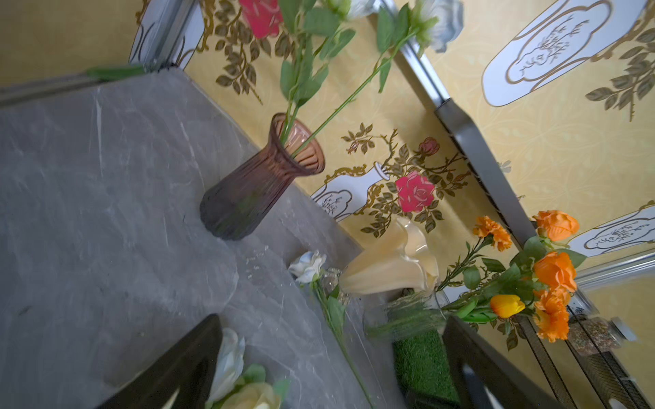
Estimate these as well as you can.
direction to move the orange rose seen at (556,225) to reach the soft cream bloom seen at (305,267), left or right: left
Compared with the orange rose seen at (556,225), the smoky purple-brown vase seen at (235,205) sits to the left in the photo.
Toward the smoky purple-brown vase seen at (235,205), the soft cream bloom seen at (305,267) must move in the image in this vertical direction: up.
